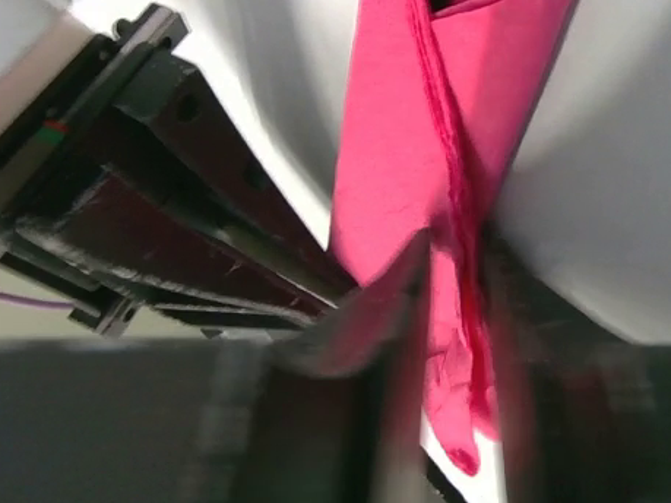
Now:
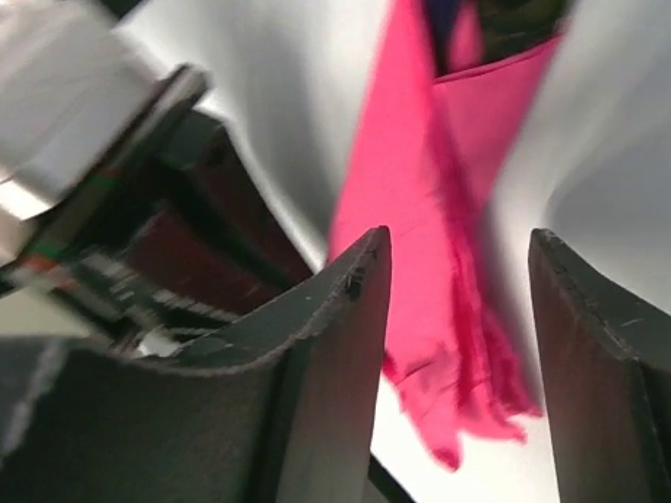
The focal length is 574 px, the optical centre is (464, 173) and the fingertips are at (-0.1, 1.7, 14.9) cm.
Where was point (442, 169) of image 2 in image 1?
[444, 130]
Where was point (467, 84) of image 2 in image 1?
[472, 17]
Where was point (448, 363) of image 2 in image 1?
[460, 357]
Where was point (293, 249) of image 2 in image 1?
[293, 215]
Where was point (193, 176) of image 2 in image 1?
[157, 131]
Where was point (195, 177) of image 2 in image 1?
[158, 132]
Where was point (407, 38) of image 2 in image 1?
out of view
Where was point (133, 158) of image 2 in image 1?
[85, 110]
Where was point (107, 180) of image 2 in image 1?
[56, 135]
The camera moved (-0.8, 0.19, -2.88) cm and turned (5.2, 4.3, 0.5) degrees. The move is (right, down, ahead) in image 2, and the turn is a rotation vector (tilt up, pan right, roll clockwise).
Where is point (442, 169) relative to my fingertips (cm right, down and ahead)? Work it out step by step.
Same point in image 1: (444, 130)
Lens distortion: small
With the camera's turn undone = (444, 130) rotated by (-5.2, -4.3, -0.5) degrees = (401, 182)
Disparity in x = 401 - 442 = -41 px
Pixels from centre = 401 - 464 = -63 px
Depth = (focal length * move right - pixels from centre * move ahead) / disparity = (574 * (-0.8) - (-63) * (-2.88)) / (-41) = (-459.2 - 181.44) / (-41) = -640.64 / (-41) = 15.6 cm
Right of the camera = (x - centre x) * depth / focal length = (442 - 464) * 15.6 / 574 = -0.6 cm
Down from the camera = (y - centre y) * depth / focal length = (169 - 173) * 15.6 / 574 = -0.1 cm
From the fingertips = (right, down, depth) - fingertips = (-0.6, -0.1, 15.6) - (-0.1, 1.7, 14.9) = (-0.5, -1.8, 0.7) cm
Between the fingers? no
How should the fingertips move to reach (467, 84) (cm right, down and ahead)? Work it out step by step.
Same point in image 1: (472, 17)
Lens distortion: small
With the camera's turn undone = (472, 17) rotated by (-5.2, -4.3, -0.5) degrees = (428, 72)
Disparity in x = 428 - 467 = -39 px
Pixels from centre = 428 - 464 = -36 px
Depth = (focal length * move right - pixels from centre * move ahead) / disparity = (574 * (-0.8) - (-36) * (-2.88)) / (-39) = (-459.2 - 103.68) / (-39) = -562.88 / (-39) = 14.4 cm
Right of the camera = (x - centre x) * depth / focal length = (467 - 464) * 14.4 / 574 = 0.1 cm
Down from the camera = (y - centre y) * depth / focal length = (84 - 173) * 14.4 / 574 = -2.2 cm
From the fingertips = (right, down, depth) - fingertips = (0.1, -2.2, 14.4) - (-0.1, 1.7, 14.9) = (0.2, -3.9, -0.5) cm
Between the fingers? no
